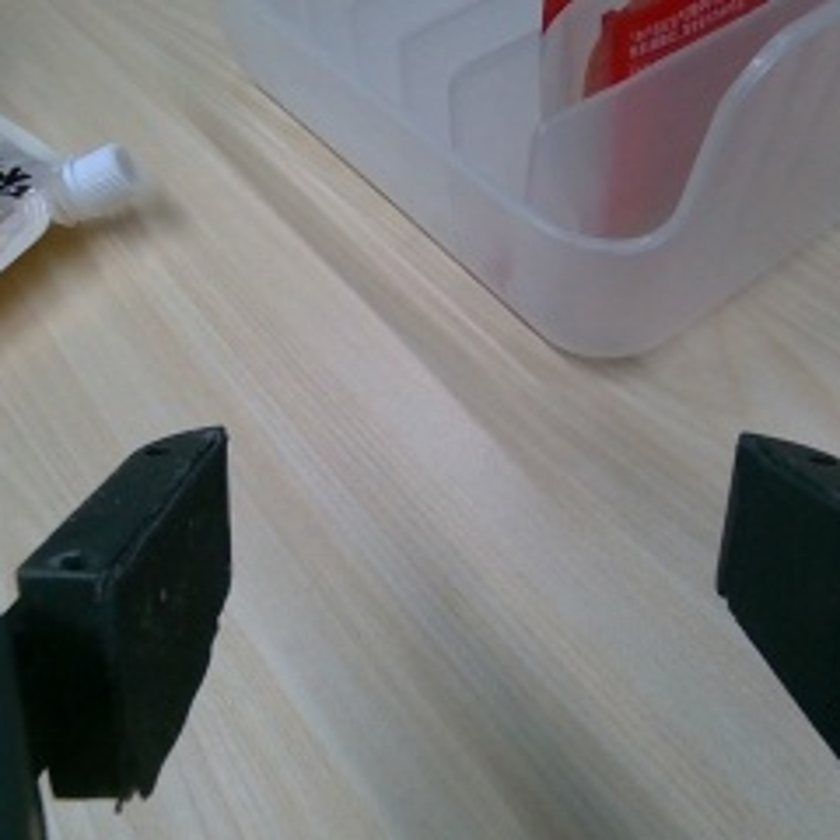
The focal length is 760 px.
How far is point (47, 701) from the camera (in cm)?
6.7
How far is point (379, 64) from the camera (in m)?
0.205
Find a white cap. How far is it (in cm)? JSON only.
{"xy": [96, 176], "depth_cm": 24.2}
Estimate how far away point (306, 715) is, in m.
0.161
